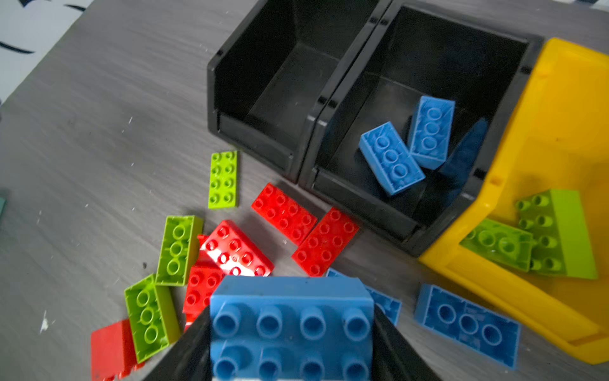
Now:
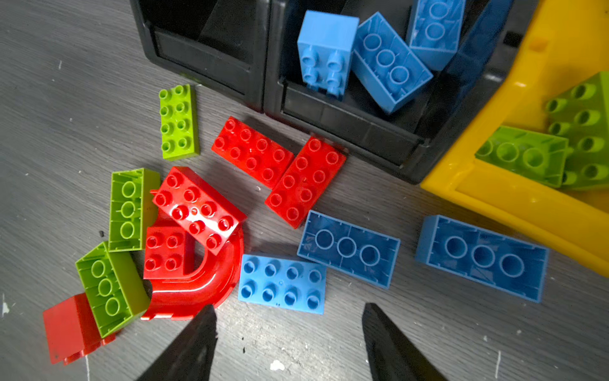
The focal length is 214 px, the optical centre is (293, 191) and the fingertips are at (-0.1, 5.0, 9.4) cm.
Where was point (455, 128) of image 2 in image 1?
[444, 222]
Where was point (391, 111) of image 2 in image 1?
[392, 194]
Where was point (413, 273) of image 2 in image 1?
[412, 332]
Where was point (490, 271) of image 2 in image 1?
[474, 338]
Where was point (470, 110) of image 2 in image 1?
[454, 213]
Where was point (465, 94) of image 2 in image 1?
[451, 200]
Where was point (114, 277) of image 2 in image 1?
[156, 308]
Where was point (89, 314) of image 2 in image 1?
[130, 339]
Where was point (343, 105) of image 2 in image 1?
[360, 190]
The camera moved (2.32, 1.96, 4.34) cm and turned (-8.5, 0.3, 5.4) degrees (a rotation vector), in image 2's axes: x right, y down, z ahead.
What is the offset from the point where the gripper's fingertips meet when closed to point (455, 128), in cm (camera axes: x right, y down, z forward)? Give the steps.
Match in image 1: (444, 222)
Lens distortion: small, but non-square pixels can throw off triangulation
Depth by eye ≈ 11.0 cm
Right of the camera ≈ 8.4 cm
Down from the camera ≈ -3.1 cm
Offset = (right, down, depth) − fingertips = (8.4, -3.1, 11.0) − (-0.1, 5.0, 9.4) = (8.5, -8.1, 1.6) cm
Between the fingers? no
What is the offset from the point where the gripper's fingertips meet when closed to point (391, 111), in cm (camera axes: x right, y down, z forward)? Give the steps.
Match in image 1: (392, 194)
Lens distortion: small, but non-square pixels can throw off triangulation
Depth by eye ≈ 15.8 cm
Right of the camera ≈ 7.3 cm
Down from the camera ≈ -5.6 cm
Offset = (right, down, depth) − fingertips = (7.3, -5.6, 15.8) − (-0.1, 5.0, 9.4) = (7.4, -10.6, 6.4) cm
Between the fingers? no
